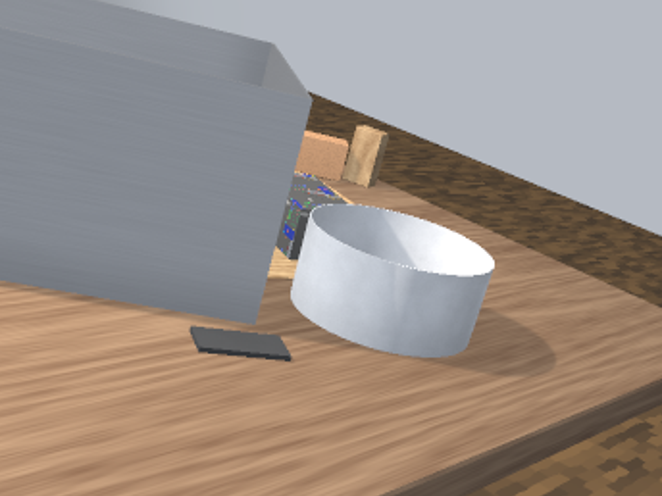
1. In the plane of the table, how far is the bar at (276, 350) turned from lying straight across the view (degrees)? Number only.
18
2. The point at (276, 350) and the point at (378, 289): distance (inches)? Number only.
3.5
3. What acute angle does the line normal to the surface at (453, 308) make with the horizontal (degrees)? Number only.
1
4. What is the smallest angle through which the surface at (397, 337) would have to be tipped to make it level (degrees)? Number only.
89
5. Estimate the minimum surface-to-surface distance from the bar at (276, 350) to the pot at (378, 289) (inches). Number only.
2.0
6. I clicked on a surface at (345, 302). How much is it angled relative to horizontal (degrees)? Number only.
89
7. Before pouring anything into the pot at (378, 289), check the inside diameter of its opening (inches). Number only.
5.6
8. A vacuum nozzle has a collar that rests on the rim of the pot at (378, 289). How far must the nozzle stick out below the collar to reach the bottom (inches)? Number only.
2.2
